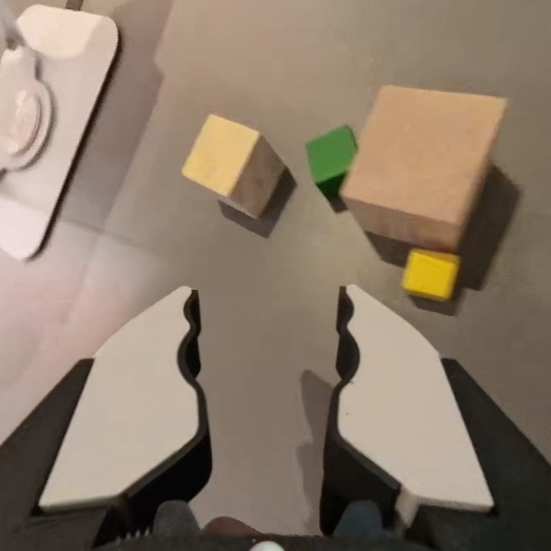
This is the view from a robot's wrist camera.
Tell me the distance from the viewpoint to the mid-sized plain cube at (231, 165). Use centimetres.
20.9 cm
Depth of the biggest plain wooden cube at (426, 165) from the viewer? Use centimetres.
15.3 cm
dist the mid-sized plain cube at (231, 165) to the biggest plain wooden cube at (426, 165)? Use centimetres.
10.4 cm
Camera-wise, the green cube at (331, 160) or the small yellow cube at (431, 274), which is closer?
the small yellow cube
Out of point (528, 80) and point (208, 375), which one is the farther away?
point (208, 375)
